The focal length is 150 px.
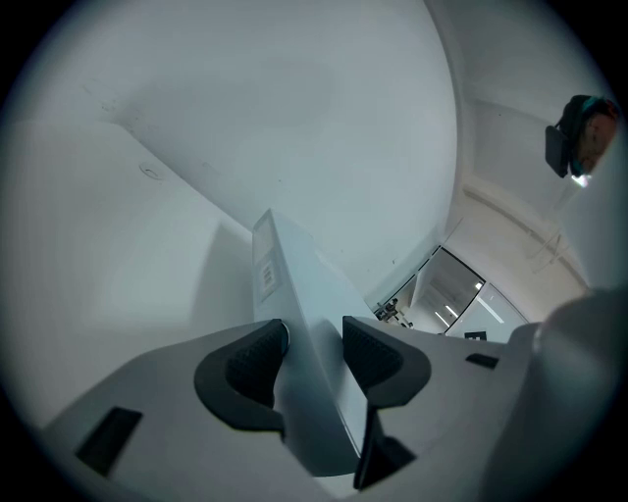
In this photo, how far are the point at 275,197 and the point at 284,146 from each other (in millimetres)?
173

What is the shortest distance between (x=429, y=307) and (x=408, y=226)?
11.558 ft

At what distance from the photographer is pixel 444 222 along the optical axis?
1233 millimetres

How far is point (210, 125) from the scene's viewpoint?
11.08 inches

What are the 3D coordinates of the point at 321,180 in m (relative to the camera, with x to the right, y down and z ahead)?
(0.027, -0.255, 0.528)

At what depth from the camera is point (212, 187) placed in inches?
15.25

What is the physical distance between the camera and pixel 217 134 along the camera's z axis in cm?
30.5

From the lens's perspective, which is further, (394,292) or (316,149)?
(394,292)

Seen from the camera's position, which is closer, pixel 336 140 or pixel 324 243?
pixel 336 140

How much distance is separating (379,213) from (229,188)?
0.722m

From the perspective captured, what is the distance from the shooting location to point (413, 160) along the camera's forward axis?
2.092ft

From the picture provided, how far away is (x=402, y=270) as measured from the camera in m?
1.394

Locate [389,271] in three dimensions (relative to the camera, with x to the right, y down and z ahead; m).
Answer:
(0.680, 0.207, 1.253)

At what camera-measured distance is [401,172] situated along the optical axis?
65.7 centimetres

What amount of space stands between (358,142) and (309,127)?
8.15 inches

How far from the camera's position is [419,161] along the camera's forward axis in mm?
656

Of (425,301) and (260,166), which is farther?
(425,301)
